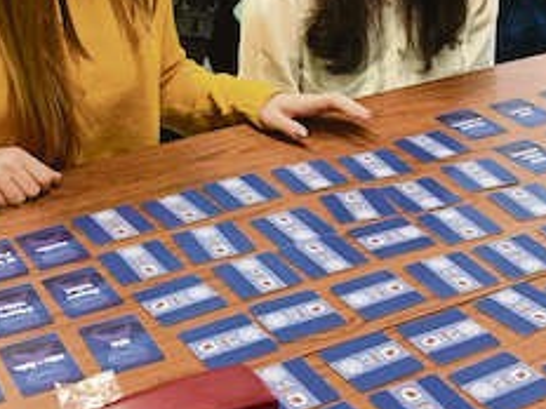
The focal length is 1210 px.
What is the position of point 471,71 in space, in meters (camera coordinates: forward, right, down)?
(2.35, 0.39, -0.26)

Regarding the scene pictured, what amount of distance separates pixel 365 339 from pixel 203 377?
273mm

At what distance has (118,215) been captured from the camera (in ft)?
5.93

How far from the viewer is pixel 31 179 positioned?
1.85 meters

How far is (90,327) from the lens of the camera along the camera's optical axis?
5.01 feet

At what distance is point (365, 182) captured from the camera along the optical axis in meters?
1.91

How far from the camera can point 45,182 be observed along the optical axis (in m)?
1.87

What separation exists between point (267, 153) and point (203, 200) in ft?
0.69

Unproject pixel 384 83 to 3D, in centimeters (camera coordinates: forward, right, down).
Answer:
(252, 23, -25)

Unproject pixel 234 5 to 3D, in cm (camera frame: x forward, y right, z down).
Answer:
(341, -11, -56)

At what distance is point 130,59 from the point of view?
224 cm

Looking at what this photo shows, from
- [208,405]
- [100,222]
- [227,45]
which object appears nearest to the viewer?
[208,405]

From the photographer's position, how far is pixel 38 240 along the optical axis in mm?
1743

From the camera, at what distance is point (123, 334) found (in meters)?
1.51

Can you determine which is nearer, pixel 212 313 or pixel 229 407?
pixel 229 407

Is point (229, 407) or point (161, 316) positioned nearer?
point (229, 407)

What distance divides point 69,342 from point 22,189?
41cm

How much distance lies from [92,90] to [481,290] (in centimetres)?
89

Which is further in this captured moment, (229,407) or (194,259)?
(194,259)

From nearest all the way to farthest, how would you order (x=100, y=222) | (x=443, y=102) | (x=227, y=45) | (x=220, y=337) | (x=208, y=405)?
(x=208, y=405) → (x=220, y=337) → (x=100, y=222) → (x=443, y=102) → (x=227, y=45)

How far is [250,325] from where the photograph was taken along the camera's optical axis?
1.53 meters

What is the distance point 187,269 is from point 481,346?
41 centimetres

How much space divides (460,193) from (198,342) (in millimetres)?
564
